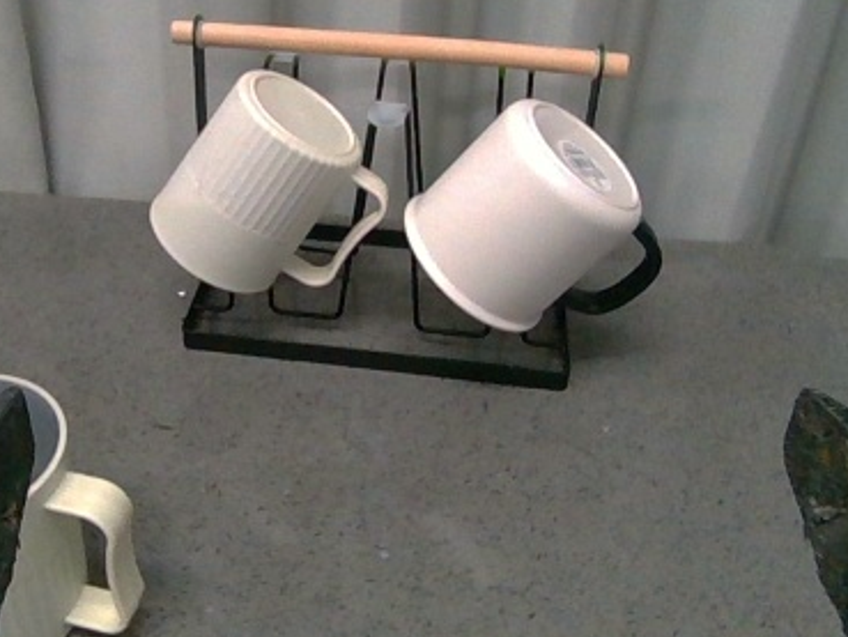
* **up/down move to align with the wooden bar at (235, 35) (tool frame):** 10.3 cm down.
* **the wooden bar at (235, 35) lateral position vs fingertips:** 5.4 cm to the left.
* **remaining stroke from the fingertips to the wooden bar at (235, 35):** 41.4 cm.
